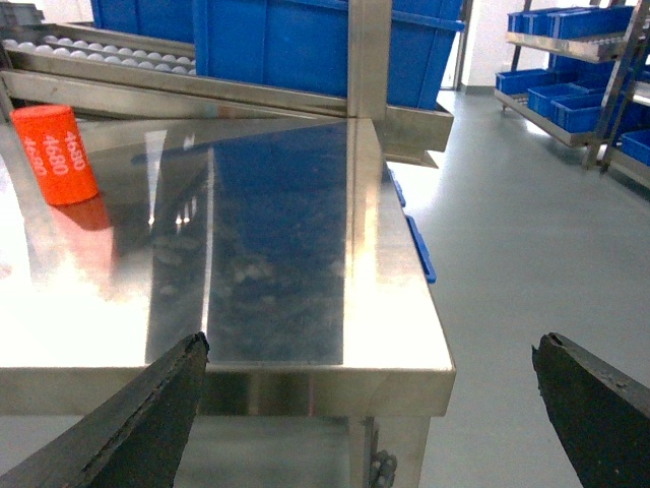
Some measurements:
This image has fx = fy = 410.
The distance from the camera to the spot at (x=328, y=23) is 69.7 cm.
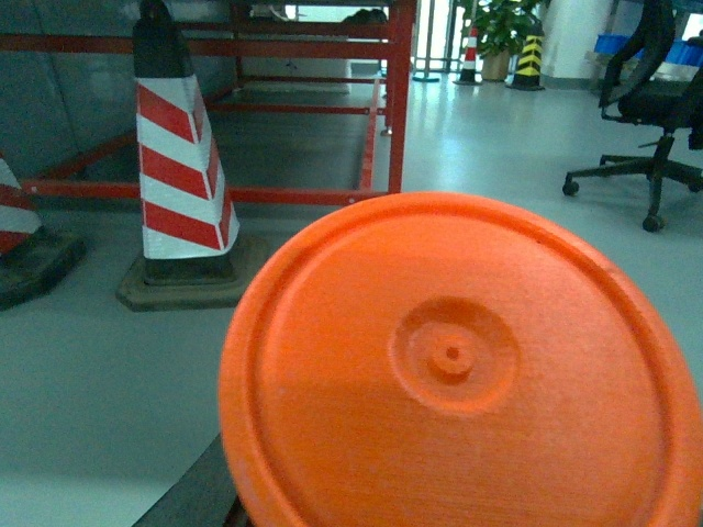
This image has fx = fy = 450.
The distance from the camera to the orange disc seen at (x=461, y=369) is 7.2 cm.
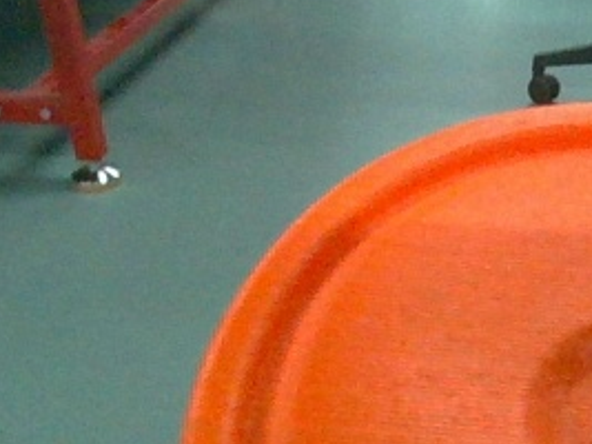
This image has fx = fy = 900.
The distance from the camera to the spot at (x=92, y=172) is 154.1 cm.
